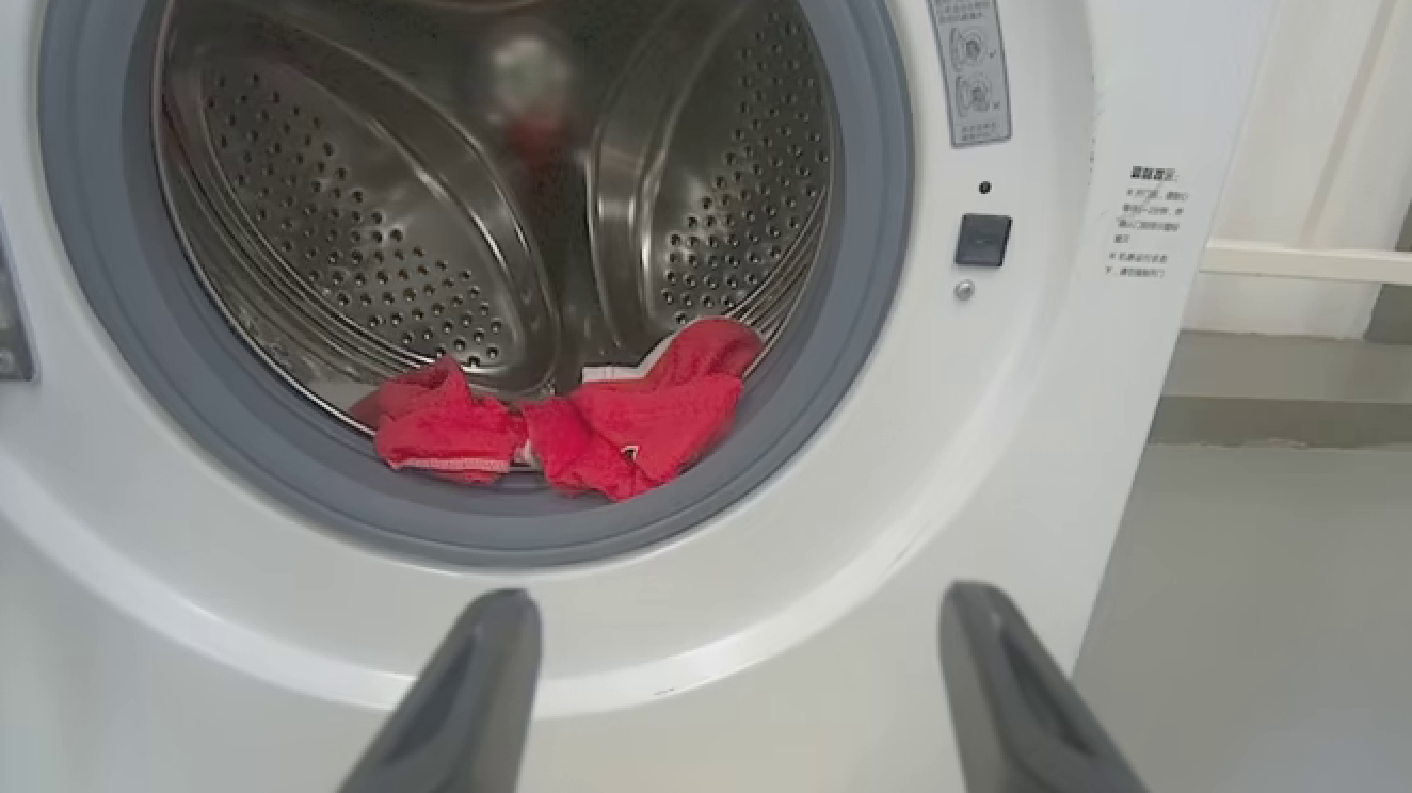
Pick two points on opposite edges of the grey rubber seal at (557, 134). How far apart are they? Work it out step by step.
Real size ≈ 31.7 cm
Edges: (41, 134), (909, 134)
Size in pixels = 909 - 41 = 868 px
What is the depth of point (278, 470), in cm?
43.8
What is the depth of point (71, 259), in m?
0.382
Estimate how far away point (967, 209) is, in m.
0.427
